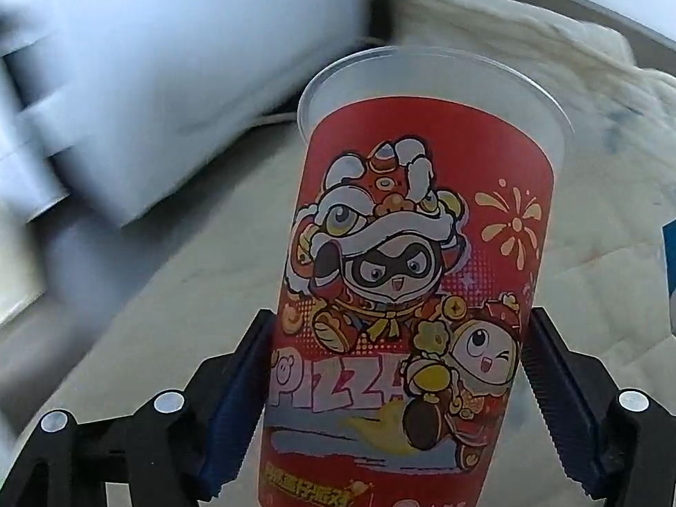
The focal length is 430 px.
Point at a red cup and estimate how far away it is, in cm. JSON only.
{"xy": [405, 305], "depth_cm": 8.6}
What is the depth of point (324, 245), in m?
0.09
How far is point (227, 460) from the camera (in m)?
0.07
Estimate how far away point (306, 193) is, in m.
0.10
